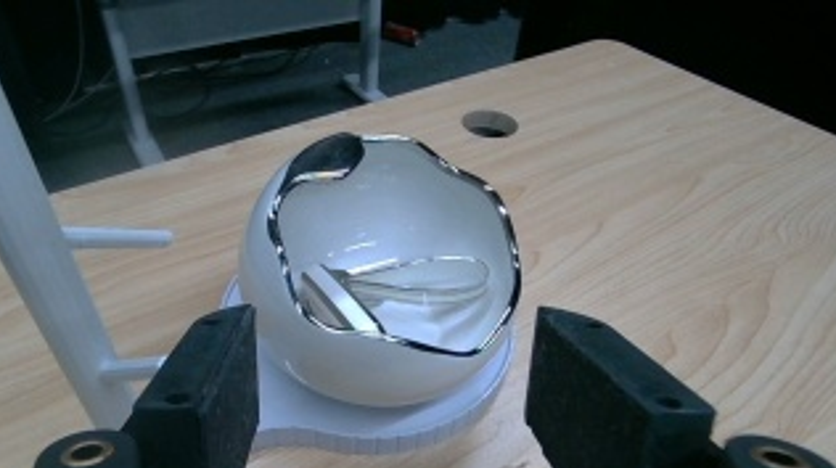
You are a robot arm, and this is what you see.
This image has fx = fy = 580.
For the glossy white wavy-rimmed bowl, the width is 12.1 cm.
